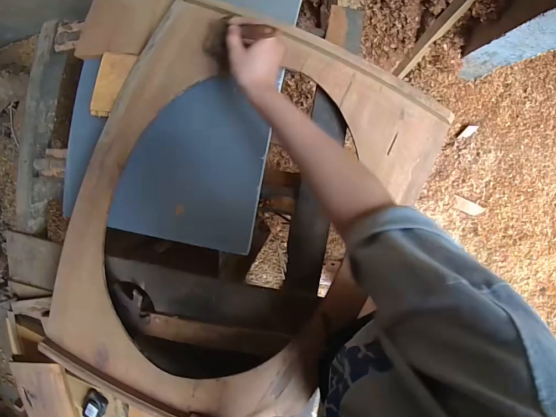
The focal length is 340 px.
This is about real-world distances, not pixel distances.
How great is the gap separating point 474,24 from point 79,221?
2.966ft

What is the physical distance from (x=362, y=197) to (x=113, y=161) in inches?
15.63

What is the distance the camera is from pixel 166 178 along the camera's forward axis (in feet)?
1.753

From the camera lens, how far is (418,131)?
0.515 metres

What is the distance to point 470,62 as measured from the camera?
0.711 meters

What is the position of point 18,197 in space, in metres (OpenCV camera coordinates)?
(-0.605, -0.049, 0.620)

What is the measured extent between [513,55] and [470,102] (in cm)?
35.3

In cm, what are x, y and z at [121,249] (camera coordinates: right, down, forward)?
(-34.4, 8.0, 68.2)

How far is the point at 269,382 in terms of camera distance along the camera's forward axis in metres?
0.527

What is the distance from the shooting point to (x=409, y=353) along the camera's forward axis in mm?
206

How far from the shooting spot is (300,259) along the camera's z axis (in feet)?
1.912

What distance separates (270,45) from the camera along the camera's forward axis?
39.7 centimetres

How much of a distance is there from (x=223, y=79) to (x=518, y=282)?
53.58 inches

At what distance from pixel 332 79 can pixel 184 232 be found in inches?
13.72

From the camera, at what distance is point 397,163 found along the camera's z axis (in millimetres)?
514

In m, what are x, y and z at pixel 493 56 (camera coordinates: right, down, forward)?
(0.483, -0.376, 0.614)

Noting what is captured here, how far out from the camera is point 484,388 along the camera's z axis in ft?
0.437

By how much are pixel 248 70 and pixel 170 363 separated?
0.481 metres
